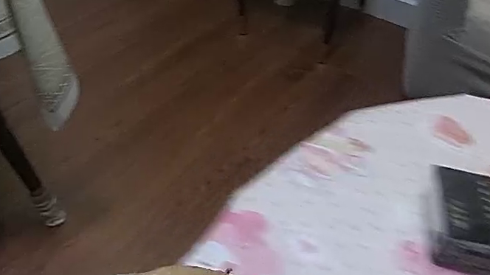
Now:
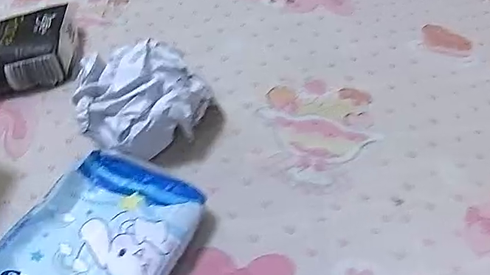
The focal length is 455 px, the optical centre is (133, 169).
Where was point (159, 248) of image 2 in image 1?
out of view
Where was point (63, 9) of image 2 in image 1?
out of view
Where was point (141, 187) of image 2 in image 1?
out of view
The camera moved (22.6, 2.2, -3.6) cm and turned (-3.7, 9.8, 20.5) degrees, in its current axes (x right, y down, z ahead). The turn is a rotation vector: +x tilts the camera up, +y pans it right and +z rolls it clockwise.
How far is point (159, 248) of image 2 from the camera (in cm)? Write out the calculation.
Match in image 1: out of view, so can't triangulate
Depth ≈ 14.9 cm
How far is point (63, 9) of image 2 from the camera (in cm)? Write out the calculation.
Match in image 1: out of view, so can't triangulate
Depth ≈ 25.2 cm
